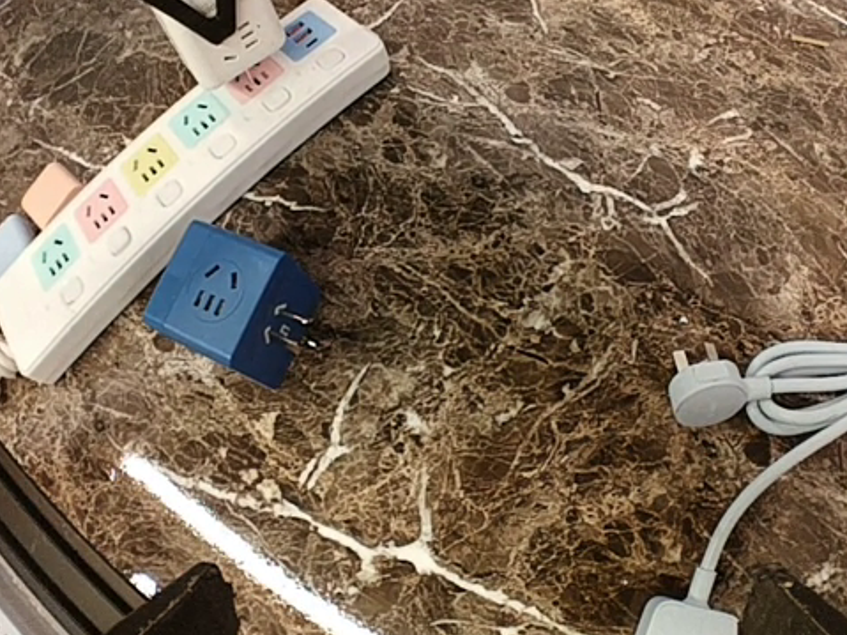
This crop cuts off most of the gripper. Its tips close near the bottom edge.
- How far is the plug at (236, 301) from where the picture was taken (cm)? Answer in a sentence.
- The plug at (236, 301) is at a depth of 25.9 centimeters.
- Does the plug at (236, 301) lie on the left-hand or right-hand side of the gripper? Answer in a sentence.
- The lateral correction needed for the plug at (236, 301) is to the left.
